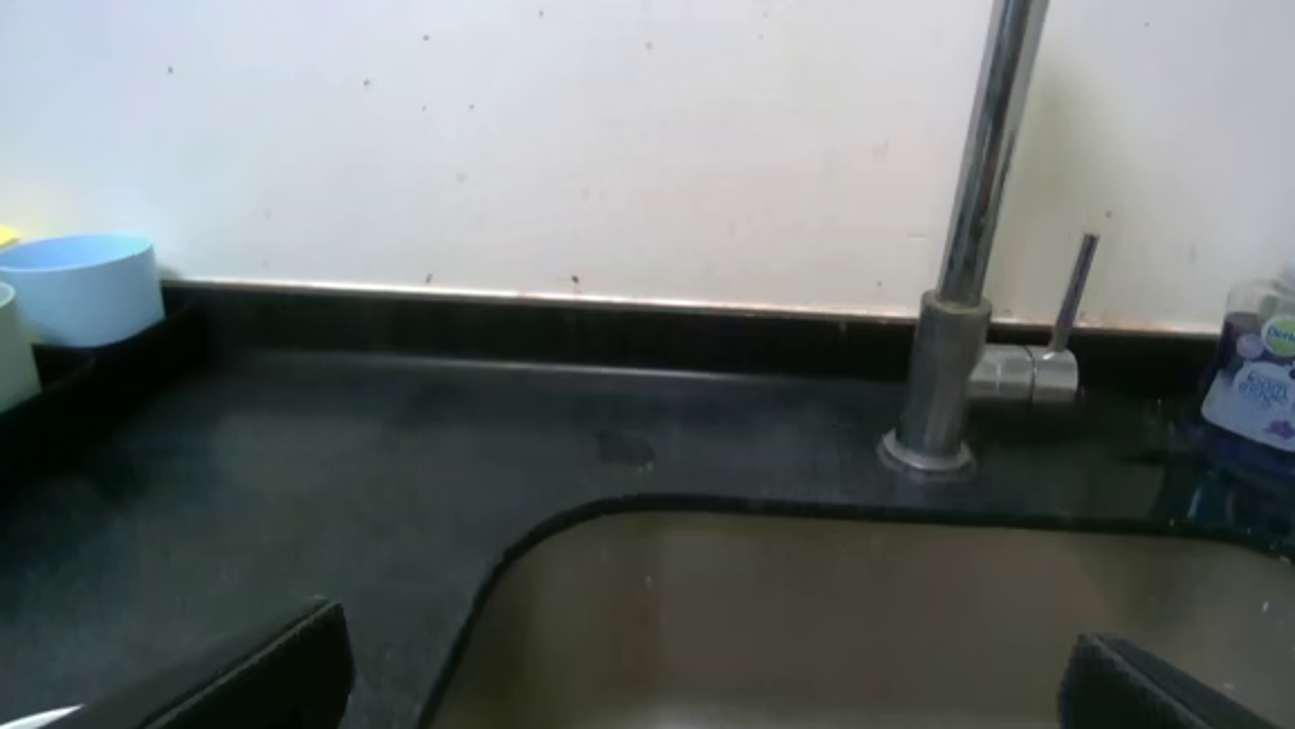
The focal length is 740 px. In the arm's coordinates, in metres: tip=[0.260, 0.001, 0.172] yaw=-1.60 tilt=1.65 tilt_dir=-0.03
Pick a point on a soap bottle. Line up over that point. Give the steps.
Soap bottle: at (1293, 357)
Where the gripper would land: below the image
Error right in the image ≈ 0.293 m
Error up in the image ≈ 0.296 m
Image right, in the arm's axes = (cos(yaw), sin(yaw)) = (cos(-1.60), sin(-1.60)) = (-0.029, -1.000)
Image up, in the arm's axes = (-sin(yaw), cos(yaw)) = (1.000, -0.029)
Move = error right * image right + error up * image up = 0.293 * (-0.029, -1.000) + 0.296 * (1.000, -0.029) = (0.288, -0.302) m
Goal = tip + move = (0.260, 0.001) + (0.288, -0.302) = (0.548, -0.301) m
Length of the move = sqrt(0.288^2 + (-0.302)^2) = 0.417 m
Lined up to begin with (within 0.02 m)? 0.417 >= 0.02, so no
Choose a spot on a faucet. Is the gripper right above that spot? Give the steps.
Faucet: at (979, 236)
Where the gripper would land: below the image
Error right in the image ≈ 0.113 m
Error up in the image ≈ 0.284 m
Image right, in the arm's axes = (cos(yaw), sin(yaw)) = (cos(-1.60), sin(-1.60)) = (-0.029, -1.000)
Image up, in the arm's axes = (-sin(yaw), cos(yaw)) = (1.000, -0.029)
Move = error right * image right + error up * image up = 0.113 * (-0.029, -1.000) + 0.284 * (1.000, -0.029) = (0.281, -0.121) m
Goal = tip + move = (0.260, 0.001) + (0.281, -0.121) = (0.541, -0.120) m
Length of the move = sqrt(0.281^2 + (-0.121)^2) = 0.306 m
Lined up (within 0.02 m)? 0.306 >= 0.02, so no
